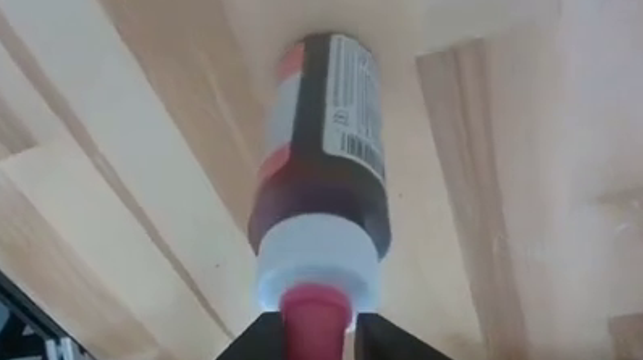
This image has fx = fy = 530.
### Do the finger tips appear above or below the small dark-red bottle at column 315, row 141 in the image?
The finger tips appear below the small dark-red bottle at column 315, row 141 in the image.

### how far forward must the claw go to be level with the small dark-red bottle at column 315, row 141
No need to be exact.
Roughly 3 cm ahead of the tips.

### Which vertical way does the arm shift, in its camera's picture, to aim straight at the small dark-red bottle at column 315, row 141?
Camera frame says up.

